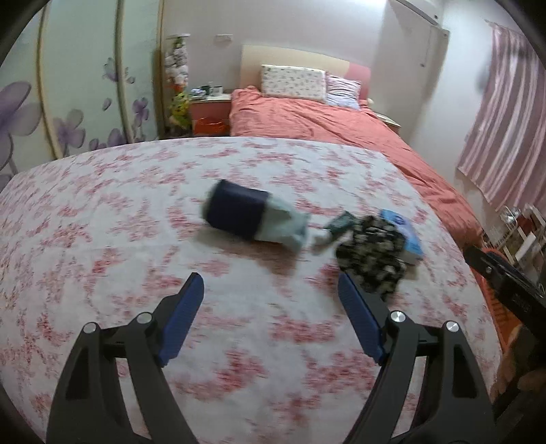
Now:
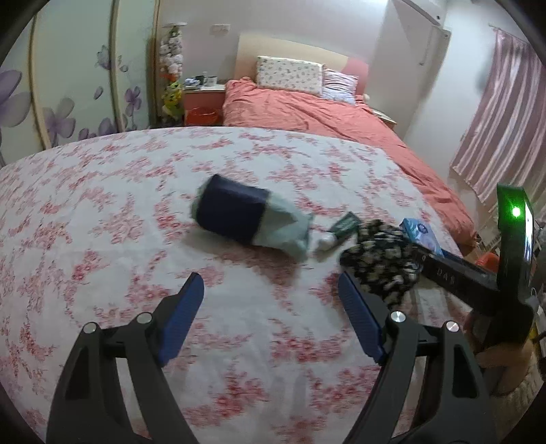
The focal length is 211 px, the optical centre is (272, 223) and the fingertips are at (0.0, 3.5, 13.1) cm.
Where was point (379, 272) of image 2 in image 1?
[372, 263]
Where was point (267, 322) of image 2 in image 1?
[267, 306]
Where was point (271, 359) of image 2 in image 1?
[270, 339]
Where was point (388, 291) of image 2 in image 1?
[381, 280]
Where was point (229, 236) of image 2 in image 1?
[235, 233]
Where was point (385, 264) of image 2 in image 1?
[377, 256]
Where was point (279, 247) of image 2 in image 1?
[278, 241]
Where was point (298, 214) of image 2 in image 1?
[296, 213]
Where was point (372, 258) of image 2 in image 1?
[365, 251]
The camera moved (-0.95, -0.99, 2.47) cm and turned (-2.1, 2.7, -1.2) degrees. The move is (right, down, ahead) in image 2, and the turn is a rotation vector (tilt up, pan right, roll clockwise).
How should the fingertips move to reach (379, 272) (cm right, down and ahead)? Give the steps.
Match in image 1: (372, 263)
Lens distortion: too large to triangulate
Estimated depth ≈ 15.0 cm
Right of the camera ≈ 8.6 cm
Down from the camera ≈ 3.9 cm
From the fingertips = (right, down, depth) - fingertips = (8.6, 3.9, 15.0) - (0.0, 3.5, 13.1) = (8.6, 0.4, 1.9) cm
Would closing now pinch that exact spot? no
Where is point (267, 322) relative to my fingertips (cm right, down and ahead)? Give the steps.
Match in image 1: (267, 306)
Lens distortion: too large to triangulate
Estimated depth ≈ 14.2 cm
Right of the camera ≈ -0.4 cm
Down from the camera ≈ 7.3 cm
From the fingertips = (right, down, depth) - fingertips = (-0.4, 7.3, 14.2) - (0.0, 3.5, 13.1) = (-0.4, 3.8, 1.1) cm
Would closing now pinch that exact spot? no
